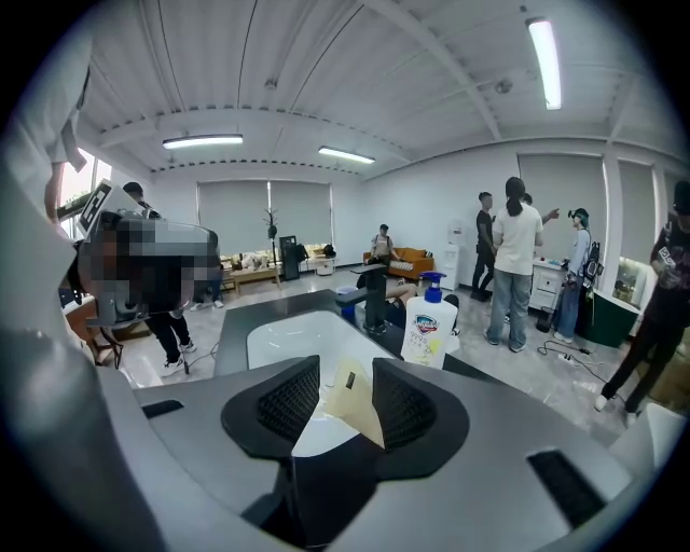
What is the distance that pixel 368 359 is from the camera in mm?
351

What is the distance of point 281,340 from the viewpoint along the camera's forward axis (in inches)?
18.29

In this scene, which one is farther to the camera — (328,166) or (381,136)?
(328,166)

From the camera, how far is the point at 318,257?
175.82 inches

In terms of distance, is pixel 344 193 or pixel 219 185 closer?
pixel 219 185

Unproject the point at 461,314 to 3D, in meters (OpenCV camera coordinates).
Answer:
(1.542, 0.479, 1.868)

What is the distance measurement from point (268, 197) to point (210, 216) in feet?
4.777

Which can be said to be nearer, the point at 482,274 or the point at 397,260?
the point at 482,274

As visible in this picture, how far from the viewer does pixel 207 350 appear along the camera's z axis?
4.392 feet

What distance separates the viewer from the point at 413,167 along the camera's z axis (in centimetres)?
312.1

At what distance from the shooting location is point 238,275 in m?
2.749

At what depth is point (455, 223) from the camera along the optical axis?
2558 mm

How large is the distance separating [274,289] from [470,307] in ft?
11.562

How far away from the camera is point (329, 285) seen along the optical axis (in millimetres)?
3424

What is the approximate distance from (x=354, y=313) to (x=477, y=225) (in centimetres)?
268.4

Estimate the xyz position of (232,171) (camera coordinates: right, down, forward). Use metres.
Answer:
(-2.588, -2.424, 2.850)

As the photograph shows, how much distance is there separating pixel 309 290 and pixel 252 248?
1.947 m
